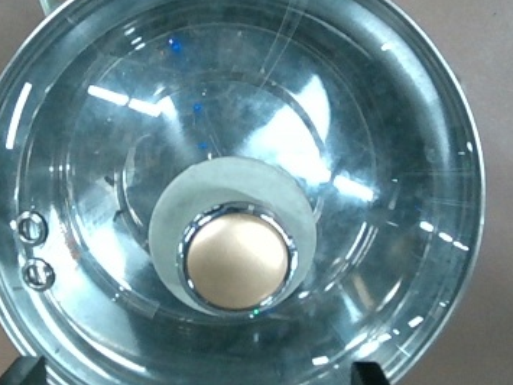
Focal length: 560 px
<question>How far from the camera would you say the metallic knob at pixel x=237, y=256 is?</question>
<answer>19.7 cm</answer>
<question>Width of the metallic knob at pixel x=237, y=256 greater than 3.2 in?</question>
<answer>no</answer>
